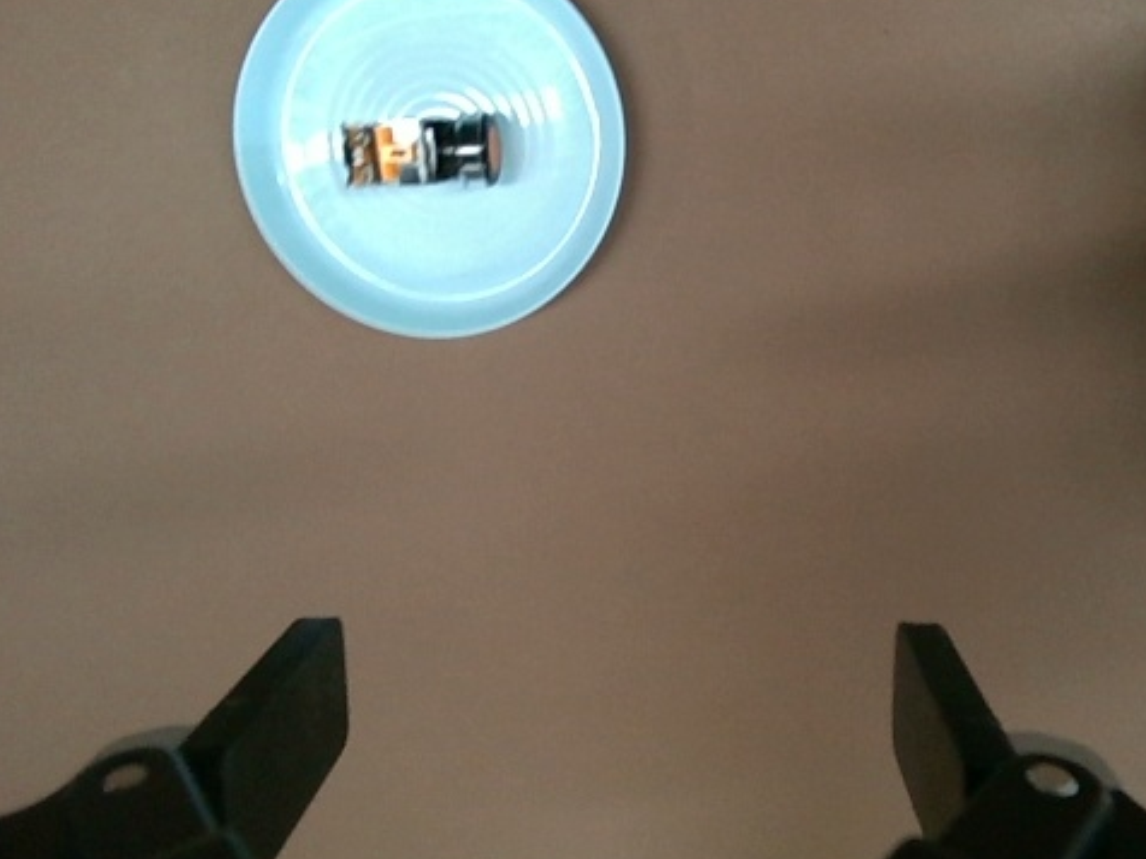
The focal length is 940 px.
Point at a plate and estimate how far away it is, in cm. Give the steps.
Pixel: (417, 27)
Opposite edges: (234, 135), (624, 135)
Apparent size = 624 - 234 = 390 px
True size ~ 18.4 cm
Distance = focal length * true size / apparent size = 940 * 18.4 / 390 = 44.3 cm
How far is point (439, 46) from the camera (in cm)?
43.8
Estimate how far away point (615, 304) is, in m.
0.468
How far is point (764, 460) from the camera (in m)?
0.483
